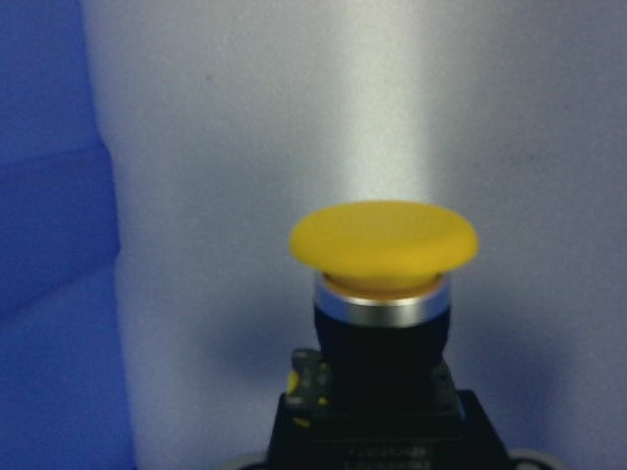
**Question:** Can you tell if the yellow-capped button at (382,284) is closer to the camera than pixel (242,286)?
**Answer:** Yes.

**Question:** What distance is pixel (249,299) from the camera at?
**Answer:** Around 17.9 centimeters.

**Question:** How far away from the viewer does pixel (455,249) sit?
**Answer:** Its depth is about 11.8 centimeters.

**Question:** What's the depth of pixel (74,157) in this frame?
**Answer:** Looks like 15.5 centimeters.

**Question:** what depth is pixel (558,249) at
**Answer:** 16.9 centimeters.

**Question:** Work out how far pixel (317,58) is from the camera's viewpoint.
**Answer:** Maybe 16.2 centimeters.

